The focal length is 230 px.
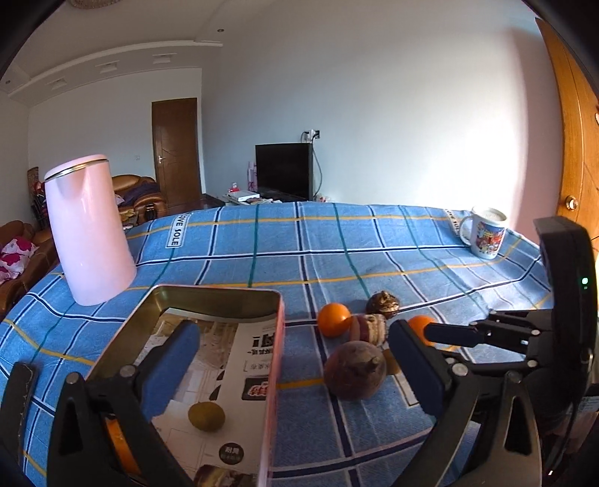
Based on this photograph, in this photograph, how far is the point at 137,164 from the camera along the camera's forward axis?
3.110 meters

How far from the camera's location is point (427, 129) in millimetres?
969

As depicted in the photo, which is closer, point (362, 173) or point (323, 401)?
point (323, 401)

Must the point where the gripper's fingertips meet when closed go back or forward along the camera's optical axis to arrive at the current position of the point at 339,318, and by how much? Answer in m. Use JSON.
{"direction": "forward", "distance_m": 0.086}

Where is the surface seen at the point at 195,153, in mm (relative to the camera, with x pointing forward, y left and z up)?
(3810, 1869, 1990)

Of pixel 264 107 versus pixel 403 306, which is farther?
pixel 264 107

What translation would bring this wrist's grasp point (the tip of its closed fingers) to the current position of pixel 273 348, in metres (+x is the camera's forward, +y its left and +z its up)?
(0.028, 0.014, -0.033)

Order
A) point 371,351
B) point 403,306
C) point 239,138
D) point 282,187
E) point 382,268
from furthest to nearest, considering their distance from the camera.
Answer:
point 239,138
point 282,187
point 382,268
point 403,306
point 371,351

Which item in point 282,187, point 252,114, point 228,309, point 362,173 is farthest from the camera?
point 252,114

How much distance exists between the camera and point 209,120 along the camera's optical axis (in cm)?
323.8

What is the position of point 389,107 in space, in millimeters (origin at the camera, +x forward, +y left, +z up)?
(1092, -590, 910)

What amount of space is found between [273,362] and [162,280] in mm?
258

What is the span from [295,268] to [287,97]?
202.2cm

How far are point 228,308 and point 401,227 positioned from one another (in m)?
0.373

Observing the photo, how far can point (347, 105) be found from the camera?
131.8 cm

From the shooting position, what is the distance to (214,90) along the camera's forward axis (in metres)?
2.842

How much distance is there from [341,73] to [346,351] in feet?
5.822

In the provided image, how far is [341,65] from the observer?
1195 mm

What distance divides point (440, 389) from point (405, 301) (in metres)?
0.238

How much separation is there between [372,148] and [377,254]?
3.967ft

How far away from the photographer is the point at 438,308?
252mm

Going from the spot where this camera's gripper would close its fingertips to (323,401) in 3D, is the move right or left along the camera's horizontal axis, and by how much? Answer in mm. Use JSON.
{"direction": "right", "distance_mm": 25}

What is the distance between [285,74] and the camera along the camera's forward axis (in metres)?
1.636

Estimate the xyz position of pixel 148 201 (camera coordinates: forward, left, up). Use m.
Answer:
(2.646, 2.005, 0.761)

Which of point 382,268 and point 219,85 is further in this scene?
point 219,85

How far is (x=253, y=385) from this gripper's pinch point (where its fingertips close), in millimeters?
91

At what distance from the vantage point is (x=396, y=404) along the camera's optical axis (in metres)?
0.148
